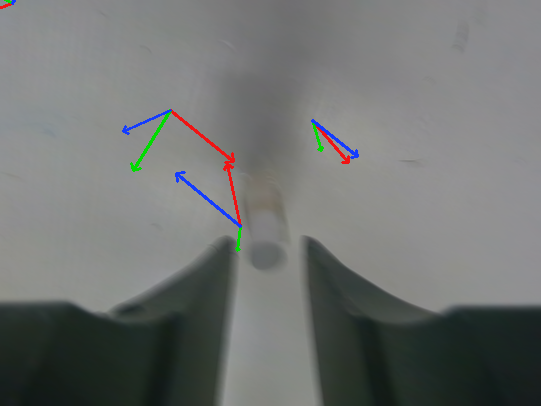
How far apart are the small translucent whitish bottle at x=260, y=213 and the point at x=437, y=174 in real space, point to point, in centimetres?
11.5

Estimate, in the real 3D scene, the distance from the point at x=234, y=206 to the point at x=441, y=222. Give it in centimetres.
13.4

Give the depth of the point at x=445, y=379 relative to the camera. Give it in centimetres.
3.8

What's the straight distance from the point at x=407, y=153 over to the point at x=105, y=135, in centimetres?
17.3

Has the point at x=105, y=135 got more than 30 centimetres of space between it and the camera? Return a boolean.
false

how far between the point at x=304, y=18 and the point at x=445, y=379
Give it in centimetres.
16.9

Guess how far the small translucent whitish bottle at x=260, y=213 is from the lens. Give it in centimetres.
16.1

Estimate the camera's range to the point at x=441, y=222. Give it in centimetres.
21.3

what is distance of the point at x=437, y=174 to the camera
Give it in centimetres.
20.0

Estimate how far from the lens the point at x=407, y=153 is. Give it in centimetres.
19.3

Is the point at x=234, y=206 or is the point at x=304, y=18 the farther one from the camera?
point at x=234, y=206

